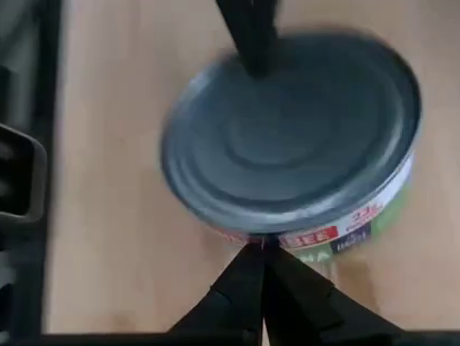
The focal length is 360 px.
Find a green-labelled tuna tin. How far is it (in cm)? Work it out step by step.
Location: (287, 145)
Edges: (179, 100), (410, 170)
Apparent size = √((410 − 179)² + (170 − 100)²) = 241 px
Real size ≈ 8.3 cm
Distance = focal length × real size ÷ apparent size = 360 × 8.3 ÷ 241 = 12.4 cm
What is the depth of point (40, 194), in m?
0.186
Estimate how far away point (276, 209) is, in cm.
10.5
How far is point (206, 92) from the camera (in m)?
0.135
